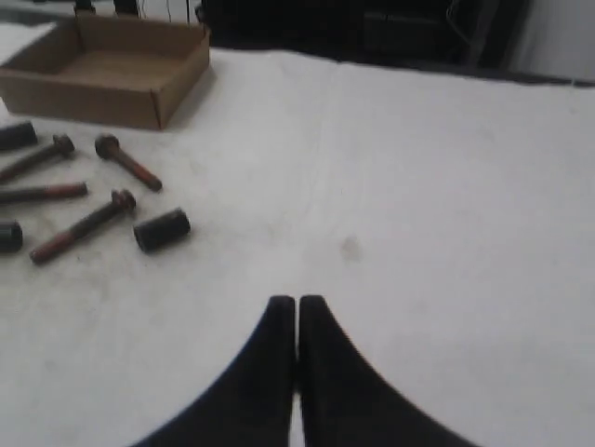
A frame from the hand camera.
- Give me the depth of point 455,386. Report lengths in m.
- Depth: 0.26 m.
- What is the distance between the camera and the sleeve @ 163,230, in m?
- About 0.33 m.
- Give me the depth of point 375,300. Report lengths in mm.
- Approximately 300 mm.
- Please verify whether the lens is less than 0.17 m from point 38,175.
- no
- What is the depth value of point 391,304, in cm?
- The depth is 30 cm.
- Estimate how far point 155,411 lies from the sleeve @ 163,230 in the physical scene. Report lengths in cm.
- ~13 cm
